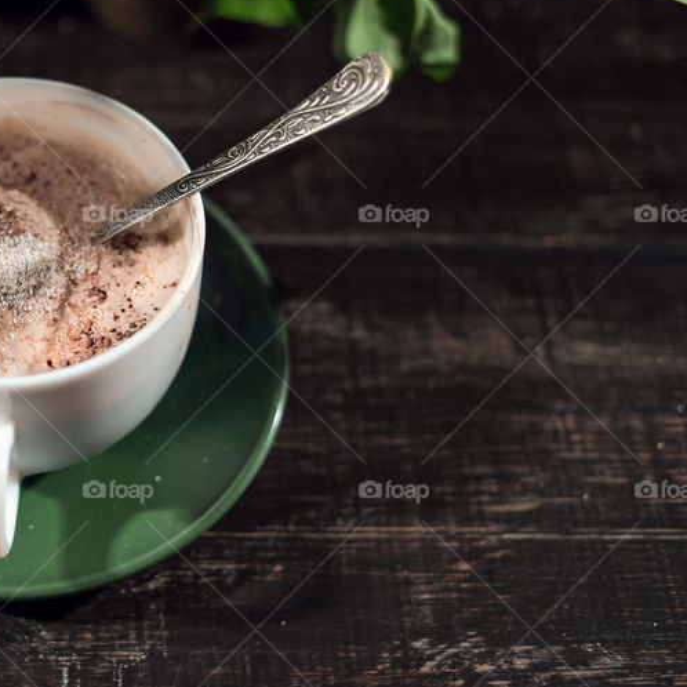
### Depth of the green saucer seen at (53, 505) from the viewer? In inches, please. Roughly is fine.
I'd estimate 18 inches.

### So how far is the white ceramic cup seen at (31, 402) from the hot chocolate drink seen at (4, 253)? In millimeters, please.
Somewhere around 52 millimeters.

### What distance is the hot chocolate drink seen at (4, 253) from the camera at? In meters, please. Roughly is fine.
Looks like 0.45 meters.

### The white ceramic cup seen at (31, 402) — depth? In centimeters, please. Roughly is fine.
41 centimeters from the camera.

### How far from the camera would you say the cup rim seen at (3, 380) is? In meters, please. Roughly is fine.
The cup rim seen at (3, 380) sits about 0.40 meters away.

